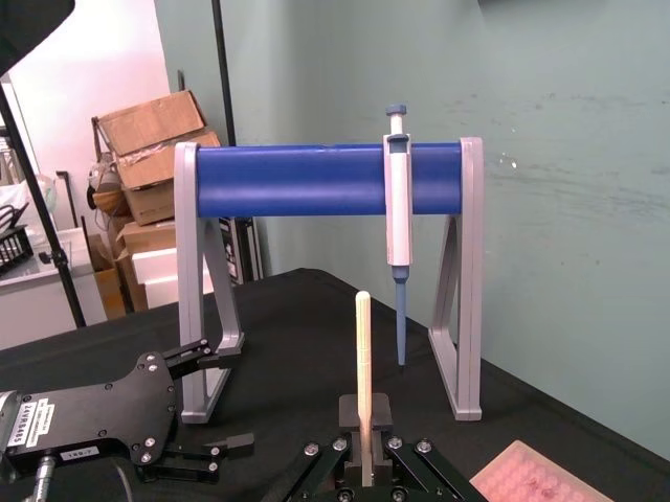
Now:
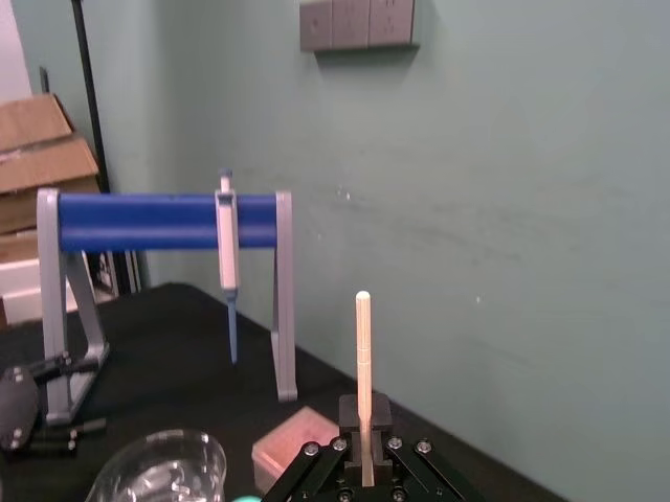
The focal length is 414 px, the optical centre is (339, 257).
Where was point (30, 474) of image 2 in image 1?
[166, 483]
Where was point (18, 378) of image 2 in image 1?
[152, 367]
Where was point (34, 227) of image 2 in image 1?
[170, 218]
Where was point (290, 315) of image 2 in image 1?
[476, 306]
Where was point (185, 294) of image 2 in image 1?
[320, 281]
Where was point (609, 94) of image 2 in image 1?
out of view
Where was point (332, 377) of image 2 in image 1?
[521, 394]
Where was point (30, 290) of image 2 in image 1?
[167, 277]
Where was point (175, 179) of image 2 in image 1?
hidden
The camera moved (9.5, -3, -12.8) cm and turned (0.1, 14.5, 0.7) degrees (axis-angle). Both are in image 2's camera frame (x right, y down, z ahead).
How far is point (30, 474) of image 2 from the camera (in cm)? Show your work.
Same point in image 1: (166, 483)
Lens distortion: small
Corrected for the turn = (166, 483) rotated by (-0.1, -14.5, -0.7) degrees = (28, 523)
Shift in y = 523 - 474 = 49 px
Pixels from centre = 523 - 257 = 266 px
Depth = (focal length · move down - pixels from centre · move ahead) / shift = (414 · (-3) - 266 · (-12.8)) / 49 = (-1242 - (-3404.8)) / 49 = 2162.8 / 49 = 44.1 cm
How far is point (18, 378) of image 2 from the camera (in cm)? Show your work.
Same point in image 1: (152, 367)
Lens distortion: small
Corrected for the turn = (152, 367) rotated by (-0.1, -14.5, -0.7) degrees = (8, 390)
Shift in y = 390 - 378 = 12 px
Pixels from centre = 390 - 257 = 133 px
Depth = (focal length · move down - pixels from centre · move ahead) / shift = (414 · (-3) - 133 · (-12.8)) / 12 = (-1242 - (-1702.4)) / 12 = 460.4 / 12 = 38.4 cm
